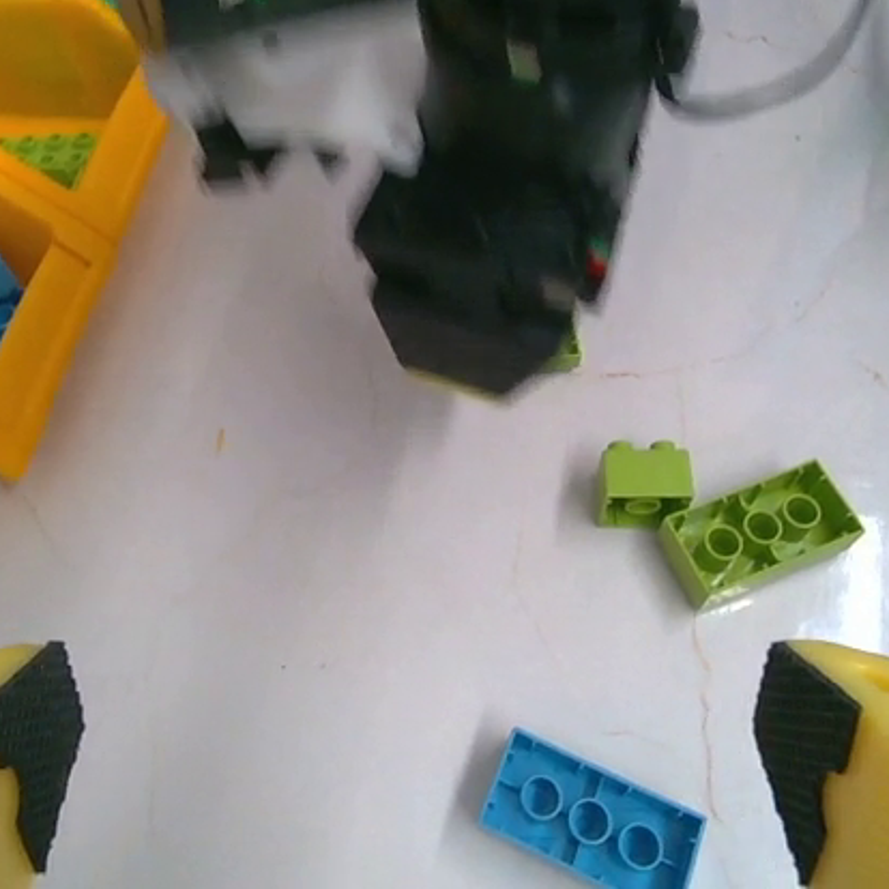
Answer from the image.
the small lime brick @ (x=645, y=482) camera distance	30.7 cm
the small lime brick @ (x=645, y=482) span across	3.3 cm
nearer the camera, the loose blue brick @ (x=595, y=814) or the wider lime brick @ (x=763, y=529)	the loose blue brick
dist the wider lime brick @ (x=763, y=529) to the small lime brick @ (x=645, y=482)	5.0 cm
